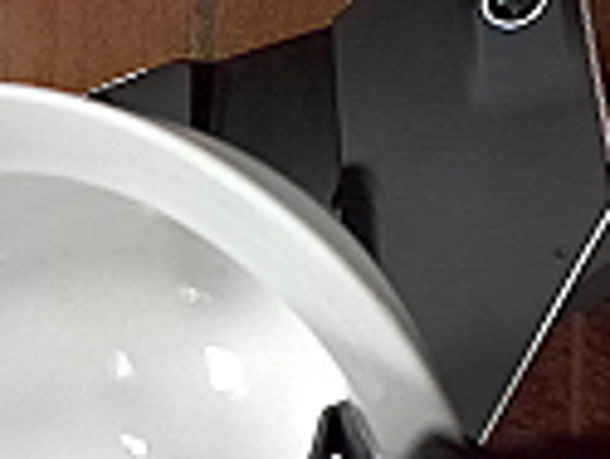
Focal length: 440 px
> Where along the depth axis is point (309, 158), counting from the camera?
49.1cm.
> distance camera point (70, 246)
14.8cm.
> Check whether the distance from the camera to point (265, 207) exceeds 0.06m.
Yes.
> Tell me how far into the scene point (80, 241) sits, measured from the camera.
14.8cm.
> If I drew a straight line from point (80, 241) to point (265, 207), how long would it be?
7.9cm.
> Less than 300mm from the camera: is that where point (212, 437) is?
Yes.
